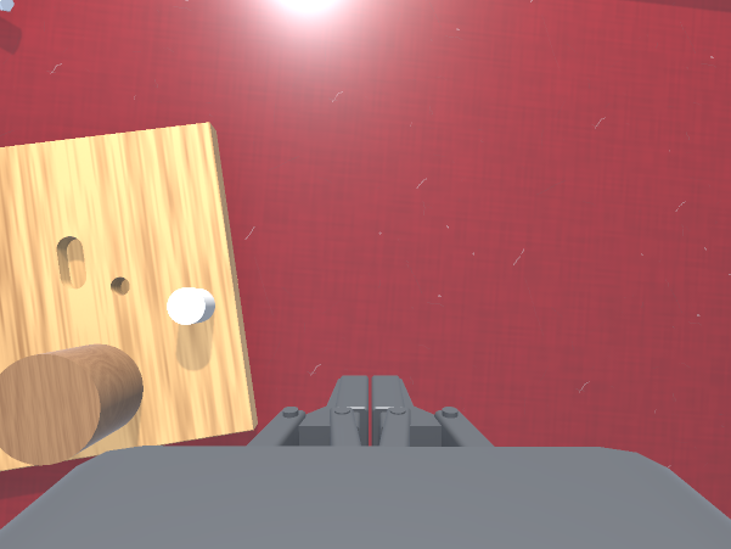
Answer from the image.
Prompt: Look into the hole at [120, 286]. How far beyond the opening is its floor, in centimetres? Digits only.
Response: 1.1

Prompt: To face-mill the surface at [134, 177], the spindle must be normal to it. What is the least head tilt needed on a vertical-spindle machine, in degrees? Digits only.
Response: 0

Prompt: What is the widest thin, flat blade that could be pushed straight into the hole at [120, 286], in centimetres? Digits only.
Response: 1.0

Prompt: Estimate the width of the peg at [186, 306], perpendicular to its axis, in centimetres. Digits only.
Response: 1.8

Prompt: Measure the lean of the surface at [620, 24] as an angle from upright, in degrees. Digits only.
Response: 90

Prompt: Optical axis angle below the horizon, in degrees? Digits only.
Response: 86

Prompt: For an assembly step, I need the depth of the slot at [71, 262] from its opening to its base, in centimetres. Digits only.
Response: 0.8

